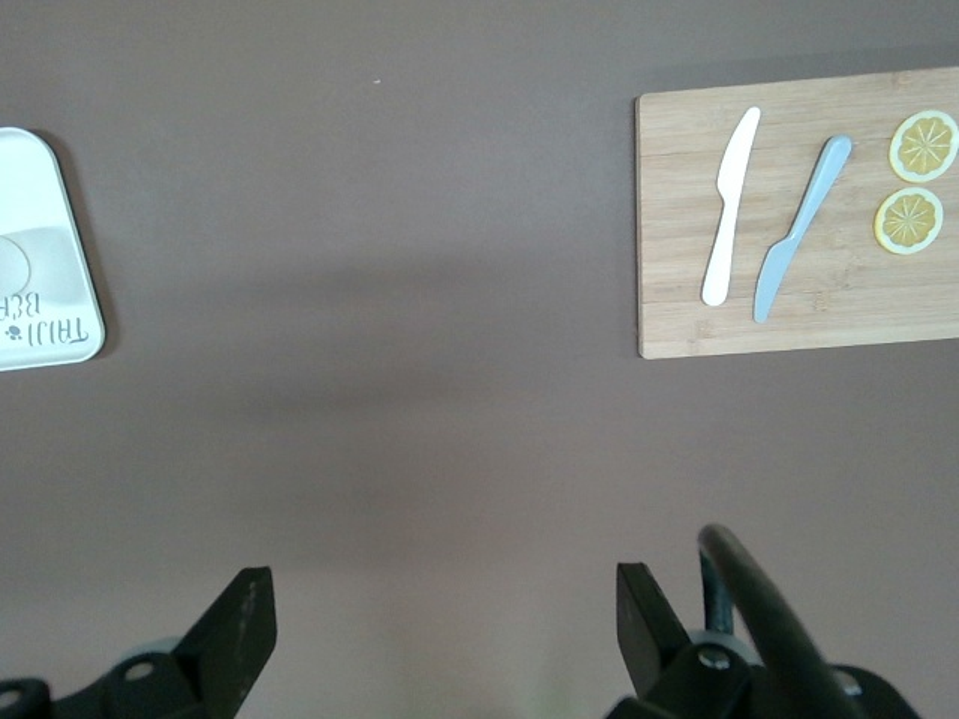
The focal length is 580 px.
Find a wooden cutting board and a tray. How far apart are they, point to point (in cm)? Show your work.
Wooden cutting board: at (793, 211), depth ≈ 51.7 cm
Tray: at (44, 195), depth ≈ 54.0 cm
Difference across the image ≈ 69.2 cm
Depth difference = 54.0 - 51.7 = 2.3 cm
Total distance = √(difference across the image² + depth difference²) = √(69.2² + 2.3²) = 69.2 cm
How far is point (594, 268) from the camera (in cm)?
55.0
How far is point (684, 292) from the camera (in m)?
0.54
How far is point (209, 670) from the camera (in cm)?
11.4
